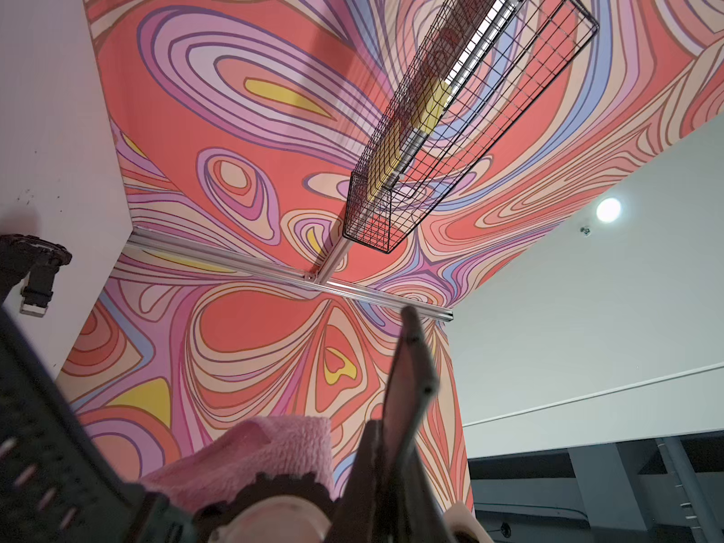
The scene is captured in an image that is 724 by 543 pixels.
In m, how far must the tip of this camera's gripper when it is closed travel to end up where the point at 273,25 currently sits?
0.506

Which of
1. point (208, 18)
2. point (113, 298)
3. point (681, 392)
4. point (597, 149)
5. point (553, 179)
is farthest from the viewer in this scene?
point (681, 392)

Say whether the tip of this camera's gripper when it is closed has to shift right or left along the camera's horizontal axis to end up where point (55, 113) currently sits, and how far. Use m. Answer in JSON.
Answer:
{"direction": "left", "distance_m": 0.365}

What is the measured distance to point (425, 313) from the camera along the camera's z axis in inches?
41.32

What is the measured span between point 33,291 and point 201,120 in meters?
0.324

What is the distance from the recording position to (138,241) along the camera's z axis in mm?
754

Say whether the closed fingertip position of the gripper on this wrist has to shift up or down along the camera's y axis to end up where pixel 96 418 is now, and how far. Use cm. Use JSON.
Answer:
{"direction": "down", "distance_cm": 20.1}

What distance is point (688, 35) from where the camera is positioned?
1.350 feet

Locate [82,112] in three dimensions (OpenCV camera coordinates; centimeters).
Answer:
(-37.0, -19.9, 42.9)

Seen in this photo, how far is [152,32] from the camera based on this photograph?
432 mm

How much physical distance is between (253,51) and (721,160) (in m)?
1.947

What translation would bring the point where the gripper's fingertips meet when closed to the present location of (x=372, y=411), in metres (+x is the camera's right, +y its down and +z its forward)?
(0.023, 0.295, 0.708)

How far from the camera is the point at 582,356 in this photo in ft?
5.231

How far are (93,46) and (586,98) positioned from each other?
2.491ft

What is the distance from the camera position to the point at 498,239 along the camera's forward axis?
0.793 metres

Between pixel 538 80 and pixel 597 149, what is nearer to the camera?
pixel 538 80

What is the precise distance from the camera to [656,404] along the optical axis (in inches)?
51.02

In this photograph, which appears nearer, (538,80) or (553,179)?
(538,80)

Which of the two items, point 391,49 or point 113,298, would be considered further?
point 113,298

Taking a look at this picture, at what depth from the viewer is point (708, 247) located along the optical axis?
1223mm

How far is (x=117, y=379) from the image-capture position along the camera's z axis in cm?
62.9

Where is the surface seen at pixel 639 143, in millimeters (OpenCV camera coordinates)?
(553, -239, 562)

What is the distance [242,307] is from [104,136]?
42.3 cm

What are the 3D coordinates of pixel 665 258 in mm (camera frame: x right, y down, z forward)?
(1452, -58, 1344)

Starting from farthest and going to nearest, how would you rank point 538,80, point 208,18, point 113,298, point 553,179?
point 113,298 → point 553,179 → point 538,80 → point 208,18

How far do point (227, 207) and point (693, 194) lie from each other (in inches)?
76.99

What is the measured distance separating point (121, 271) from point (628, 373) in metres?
2.022
